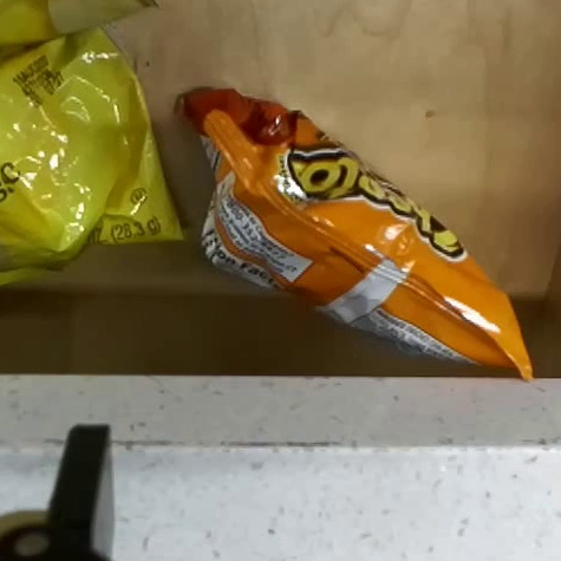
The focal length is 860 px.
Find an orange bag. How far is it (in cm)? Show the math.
Position in the image: (318, 229)
Edge pixels: (323, 311), (382, 178)
Span in the image = sqrt((382 - 323)^2 + (311 - 178)^2) = 145 px
Actual span: about 4.2 cm
Depth = focal length * actual span / span in the image = 860 * 4.2 / 145 = 24.9 cm
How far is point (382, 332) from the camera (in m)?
0.258
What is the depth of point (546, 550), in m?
0.233
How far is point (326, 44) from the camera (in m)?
0.314
